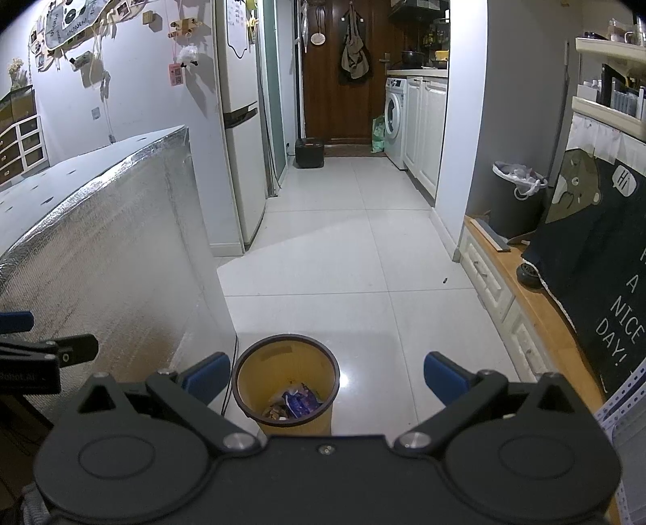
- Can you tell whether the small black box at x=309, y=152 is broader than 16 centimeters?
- Yes.
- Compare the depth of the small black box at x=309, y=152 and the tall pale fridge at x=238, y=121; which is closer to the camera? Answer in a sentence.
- Of the small black box at x=309, y=152 and the tall pale fridge at x=238, y=121, the shallower in depth is the tall pale fridge.
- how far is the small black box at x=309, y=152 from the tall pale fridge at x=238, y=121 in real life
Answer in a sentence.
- From the tall pale fridge at x=238, y=121 to the small black box at x=309, y=152 it is 53.8 inches.
